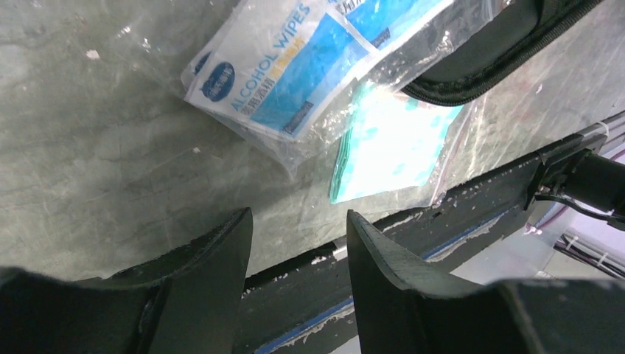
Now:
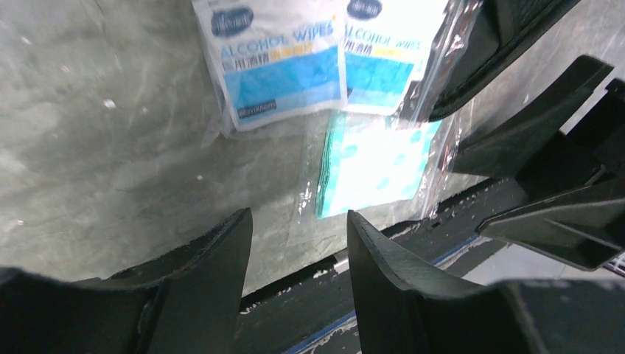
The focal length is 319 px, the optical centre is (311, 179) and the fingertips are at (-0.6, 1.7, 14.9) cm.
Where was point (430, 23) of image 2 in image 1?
out of view
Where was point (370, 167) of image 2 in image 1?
[388, 150]
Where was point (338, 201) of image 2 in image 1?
[354, 185]
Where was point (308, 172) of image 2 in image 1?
[326, 153]
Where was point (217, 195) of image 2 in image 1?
[214, 170]
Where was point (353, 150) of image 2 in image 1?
[373, 132]
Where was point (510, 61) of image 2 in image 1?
[545, 43]
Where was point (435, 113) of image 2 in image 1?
[457, 97]
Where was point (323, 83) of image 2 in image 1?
[339, 54]
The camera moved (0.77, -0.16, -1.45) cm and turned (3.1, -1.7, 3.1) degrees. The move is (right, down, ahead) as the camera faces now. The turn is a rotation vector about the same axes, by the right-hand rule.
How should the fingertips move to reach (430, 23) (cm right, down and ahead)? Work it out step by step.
Same point in image 1: out of view, so can't triangulate
Depth ≈ 13.3 cm
Right of the camera = (x - centre x) * depth / focal length = (430 - 311) * 13.3 / 319 = 5.0 cm
Down from the camera = (y - centre y) * depth / focal length = (23 - 179) * 13.3 / 319 = -6.5 cm
From the fingertips = (right, down, depth) - fingertips = (5.0, -6.5, 13.3) - (-0.6, 1.7, 14.9) = (5.6, -8.2, -1.6) cm
Would the fingertips close on that exact spot? no
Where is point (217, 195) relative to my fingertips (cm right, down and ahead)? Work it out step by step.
Same point in image 1: (214, 170)
Lens distortion: small
Without the rotation = (214, 170) rotated by (-3.1, 1.7, -3.1) degrees = (224, 192)
Shift in x = 224 - 217 = 7 px, too small to triangulate
Depth ≈ 14.7 cm
Right of the camera = (x - centre x) * depth / focal length = (217 - 311) * 14.7 / 319 = -4.3 cm
Down from the camera = (y - centre y) * depth / focal length = (195 - 179) * 14.7 / 319 = 0.7 cm
From the fingertips = (right, down, depth) - fingertips = (-4.3, 0.7, 14.7) - (-0.6, 1.7, 14.9) = (-3.7, -1.0, -0.2) cm
Would the fingertips close on that exact spot? maybe
